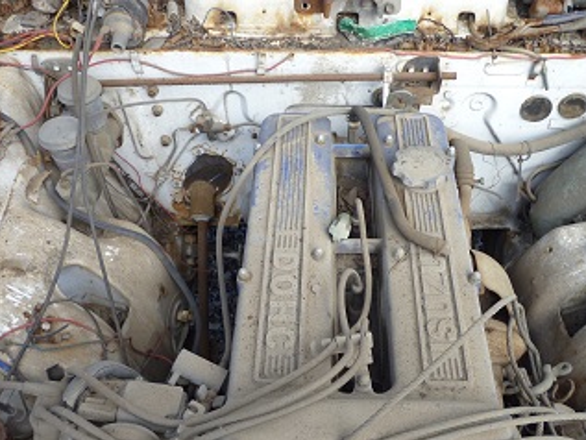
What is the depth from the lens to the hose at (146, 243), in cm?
85.4
